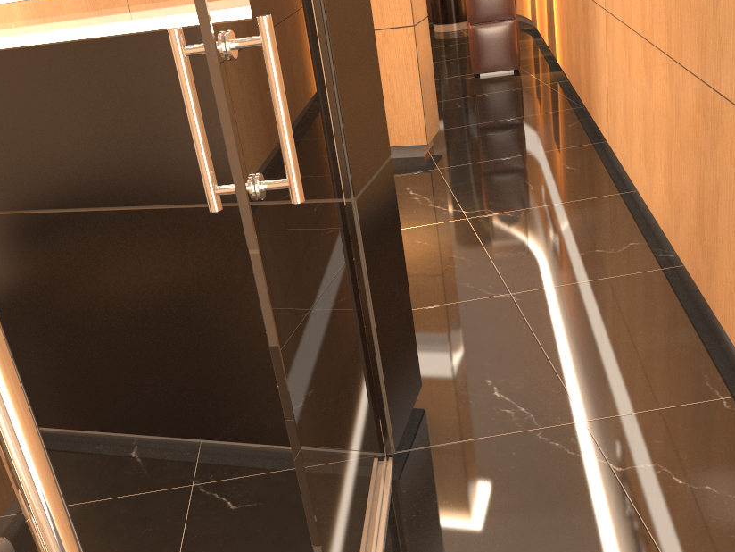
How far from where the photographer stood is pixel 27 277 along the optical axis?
270cm

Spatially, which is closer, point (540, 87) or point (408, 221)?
point (408, 221)

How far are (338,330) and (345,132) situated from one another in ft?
1.81

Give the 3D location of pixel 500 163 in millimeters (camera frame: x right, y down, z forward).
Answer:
(900, -763, 5340)

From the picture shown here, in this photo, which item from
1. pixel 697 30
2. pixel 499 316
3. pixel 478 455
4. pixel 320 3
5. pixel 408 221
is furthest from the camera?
pixel 408 221

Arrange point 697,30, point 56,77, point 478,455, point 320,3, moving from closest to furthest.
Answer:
point 320,3
point 56,77
point 478,455
point 697,30

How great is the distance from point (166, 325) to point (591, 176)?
3119mm

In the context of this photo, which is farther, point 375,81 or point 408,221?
point 408,221

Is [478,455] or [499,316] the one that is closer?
[478,455]

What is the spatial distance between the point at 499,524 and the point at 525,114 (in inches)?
183

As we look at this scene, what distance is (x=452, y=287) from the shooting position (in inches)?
147

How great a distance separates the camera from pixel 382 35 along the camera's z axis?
5.37 meters

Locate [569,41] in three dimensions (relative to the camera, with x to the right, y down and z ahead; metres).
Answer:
(1.67, -1.94, 6.53)

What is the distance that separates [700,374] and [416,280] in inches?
56.2

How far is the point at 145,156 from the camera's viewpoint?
235 centimetres

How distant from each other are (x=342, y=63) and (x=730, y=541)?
1.64 m

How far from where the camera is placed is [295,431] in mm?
1504

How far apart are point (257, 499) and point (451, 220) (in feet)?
7.78

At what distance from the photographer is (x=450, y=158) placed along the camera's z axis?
5.60 metres

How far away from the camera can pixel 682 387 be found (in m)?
2.79

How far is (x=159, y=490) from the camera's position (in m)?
2.67

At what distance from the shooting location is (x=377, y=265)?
2.41 metres

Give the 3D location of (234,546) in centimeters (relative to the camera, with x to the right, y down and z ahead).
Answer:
(-40, 80, 238)
